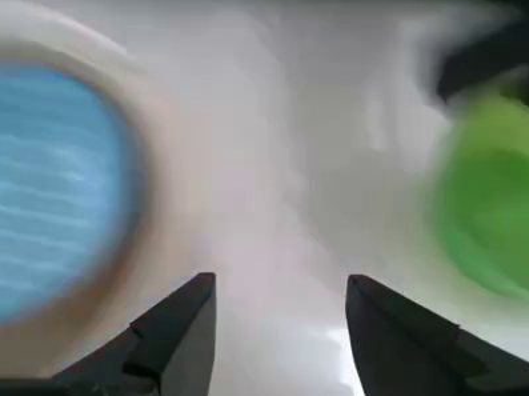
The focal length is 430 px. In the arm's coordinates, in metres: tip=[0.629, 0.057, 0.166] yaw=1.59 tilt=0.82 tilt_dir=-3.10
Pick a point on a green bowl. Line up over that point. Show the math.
Green bowl: pixel (507, 224)
Spot straight below the gripper: (259, 370)
Error right in the image ~ 0.158 m
Error up in the image ~ 0.086 m
Image right, in the arm's axes = (cos(yaw), sin(yaw)) = (cos(1.59), sin(1.59)) = (-0.019, 1.000)
Image up, in the arm's axes = (-sin(yaw), cos(yaw)) = (-1.000, -0.019)
Move = error right * image right + error up * image up = 0.158 * (-0.019, 1.000) + 0.086 * (-1.000, -0.019) = (-0.089, 0.156) m
Goal = tip + move = (0.629, 0.057) + (-0.089, 0.156) = (0.540, 0.213) m
Length of the move = sqrt((-0.089)**2 + 0.156**2) = 0.180 m
Lined up before the move (within 0.02 m)? 0.180 >= 0.02, so no
